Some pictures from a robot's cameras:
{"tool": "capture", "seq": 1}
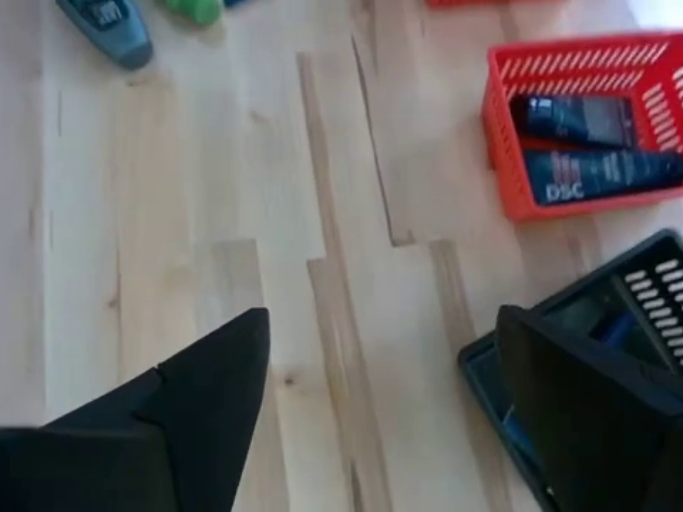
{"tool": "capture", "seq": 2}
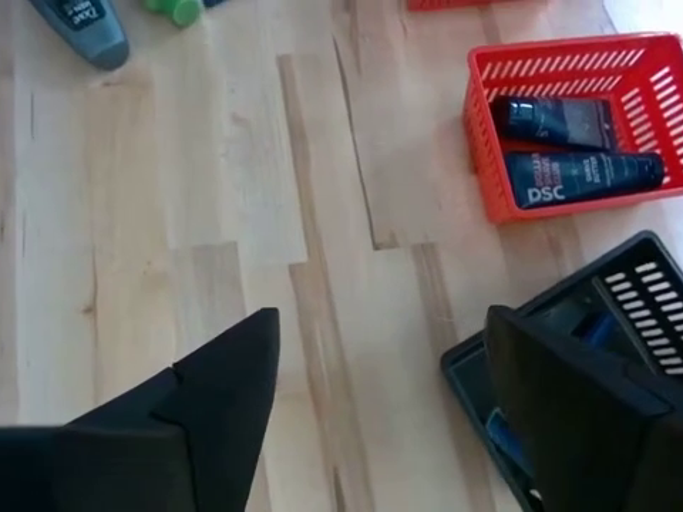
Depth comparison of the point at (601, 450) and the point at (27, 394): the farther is the point at (27, 394).
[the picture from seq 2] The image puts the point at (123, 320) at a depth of 28.3cm.
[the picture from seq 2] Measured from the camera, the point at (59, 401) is 26.8cm away.
